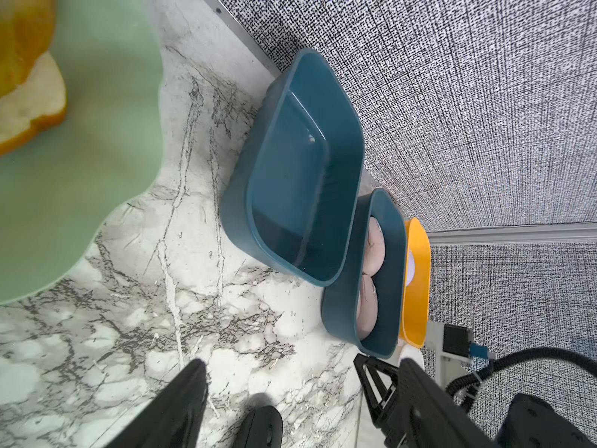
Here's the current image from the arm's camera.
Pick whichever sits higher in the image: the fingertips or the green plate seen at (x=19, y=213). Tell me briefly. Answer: The green plate seen at (x=19, y=213) is higher in the image.
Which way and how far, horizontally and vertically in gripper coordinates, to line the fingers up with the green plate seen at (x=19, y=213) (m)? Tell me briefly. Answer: Move 0.153 metres left and 0.032 metres up.
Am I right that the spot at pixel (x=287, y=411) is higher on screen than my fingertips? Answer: No.
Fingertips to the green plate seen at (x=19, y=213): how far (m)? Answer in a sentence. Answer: The gap between the jaw tips and the green plate is about 0.169 metres.
